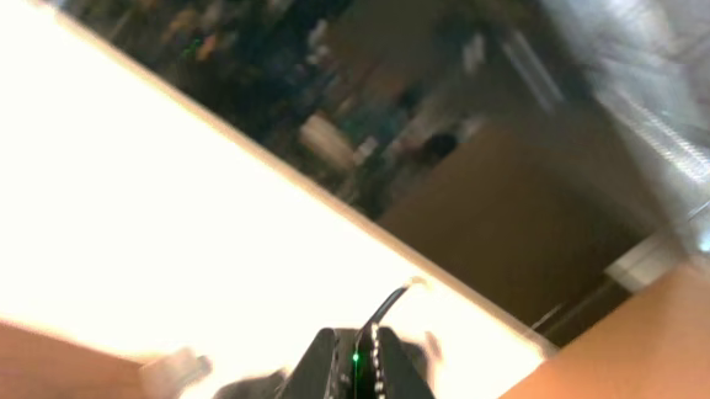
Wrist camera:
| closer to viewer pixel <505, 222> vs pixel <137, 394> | pixel <137, 394> |
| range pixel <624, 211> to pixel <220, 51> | 103.2cm |
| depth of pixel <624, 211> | 102.4cm |
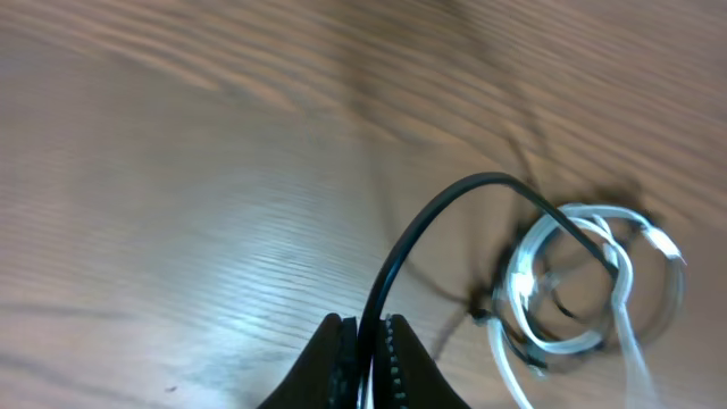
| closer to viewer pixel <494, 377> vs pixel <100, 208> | pixel <100, 208> |
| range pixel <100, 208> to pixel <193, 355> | 13.3cm |
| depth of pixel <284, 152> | 27.7cm |
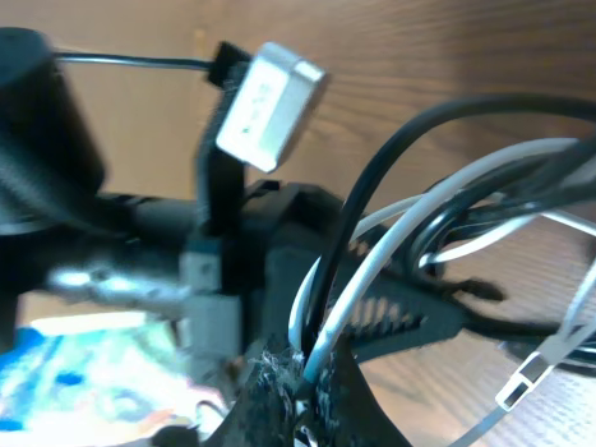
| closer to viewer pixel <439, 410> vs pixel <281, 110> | pixel <281, 110> |
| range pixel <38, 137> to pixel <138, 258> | 5.9cm |
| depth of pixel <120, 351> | 104.1cm |
